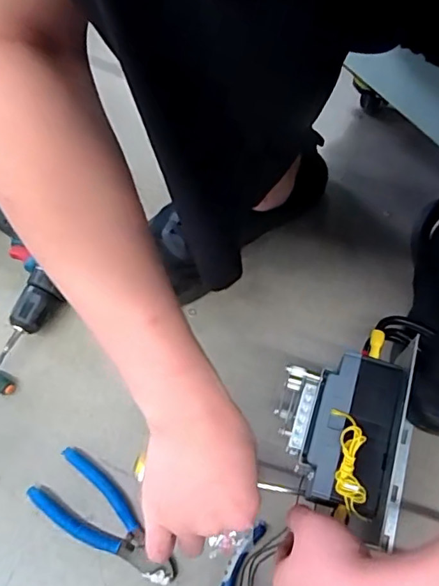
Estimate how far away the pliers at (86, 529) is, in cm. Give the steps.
Edge pixels: (26, 490), (175, 577)
Real size across the line of sight ≈ 17.0 cm
Size in the image = √((175 - 26)² + (577 - 490)²) = 173 px
Focal length ≈ 500 px
Distance = focal length · real size / size in the image = 500 · 17.0 / 173 = 49.1 cm
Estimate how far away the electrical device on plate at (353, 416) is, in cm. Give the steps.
Edge pixels: (403, 317), (369, 546)
Real size across the line of sight ≈ 21.3 cm
Size in the image = √((403 - 369)² + (546 - 317)²) = 232 px
Distance = focal length · real size / size in the image = 500 · 21.3 / 232 = 45.9 cm
